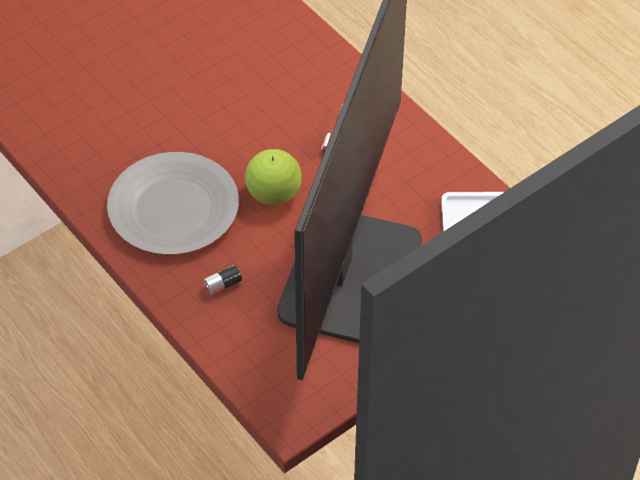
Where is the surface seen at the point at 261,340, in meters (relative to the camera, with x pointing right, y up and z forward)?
(-0.083, -0.142, 2.330)

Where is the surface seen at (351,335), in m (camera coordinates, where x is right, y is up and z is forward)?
(0.044, -0.135, 2.323)

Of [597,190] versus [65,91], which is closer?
[597,190]

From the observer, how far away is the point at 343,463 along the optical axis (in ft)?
10.089

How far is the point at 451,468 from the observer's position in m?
2.113

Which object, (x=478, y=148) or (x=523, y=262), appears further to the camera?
(x=478, y=148)

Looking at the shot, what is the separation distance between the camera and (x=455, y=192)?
2480 mm

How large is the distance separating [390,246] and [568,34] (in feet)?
4.911

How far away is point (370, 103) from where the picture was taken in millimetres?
2188

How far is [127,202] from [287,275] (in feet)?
0.898

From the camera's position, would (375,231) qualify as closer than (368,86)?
No

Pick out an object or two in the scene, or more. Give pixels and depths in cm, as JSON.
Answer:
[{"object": "plate", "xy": [172, 202], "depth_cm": 247.8}]

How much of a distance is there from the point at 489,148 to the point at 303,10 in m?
0.924

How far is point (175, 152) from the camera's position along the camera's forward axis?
8.267ft

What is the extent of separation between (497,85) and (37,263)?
1.090m

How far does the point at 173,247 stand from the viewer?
241.3 cm

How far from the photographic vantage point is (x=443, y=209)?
2460mm

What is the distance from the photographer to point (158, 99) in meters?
2.611
